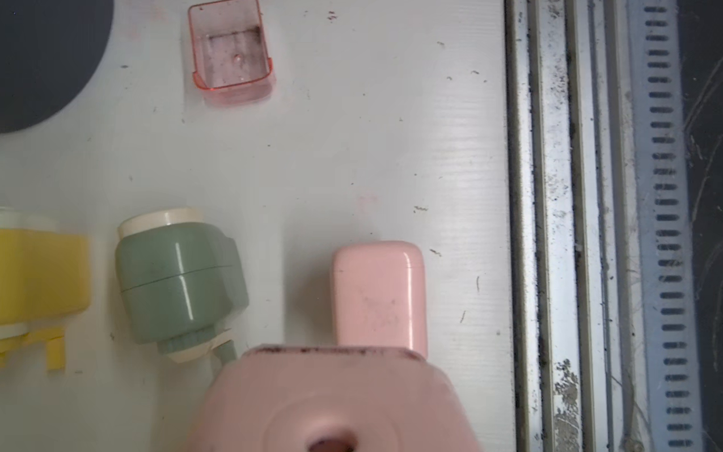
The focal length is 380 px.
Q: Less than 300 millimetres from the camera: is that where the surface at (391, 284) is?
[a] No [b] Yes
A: b
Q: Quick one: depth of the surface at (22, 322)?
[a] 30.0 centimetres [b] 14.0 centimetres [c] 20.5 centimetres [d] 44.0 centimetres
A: c
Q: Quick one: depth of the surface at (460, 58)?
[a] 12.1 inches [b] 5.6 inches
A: a
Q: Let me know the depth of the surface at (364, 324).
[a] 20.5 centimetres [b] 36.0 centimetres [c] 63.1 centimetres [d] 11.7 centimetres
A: a
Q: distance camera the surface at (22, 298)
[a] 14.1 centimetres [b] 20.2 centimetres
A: b
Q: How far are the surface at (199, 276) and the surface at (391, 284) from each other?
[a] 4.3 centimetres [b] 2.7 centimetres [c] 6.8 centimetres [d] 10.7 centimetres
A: d
